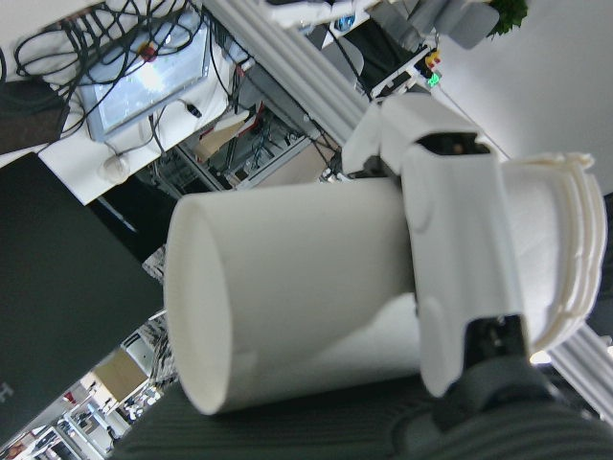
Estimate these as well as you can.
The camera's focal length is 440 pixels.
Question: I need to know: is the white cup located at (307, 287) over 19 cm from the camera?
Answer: No

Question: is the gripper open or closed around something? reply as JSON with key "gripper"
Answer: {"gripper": "closed"}

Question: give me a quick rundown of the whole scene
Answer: A white cup is up close at a white gripper finger, filling much of the view. Behind it, the tilted view shows a cluttered lab or workshop with black cables on a white surface, a flat grey panel and metal framing. A dark surface covers the left side, and a pale wall is at the upper right.

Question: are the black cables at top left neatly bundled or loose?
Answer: loose and tangled

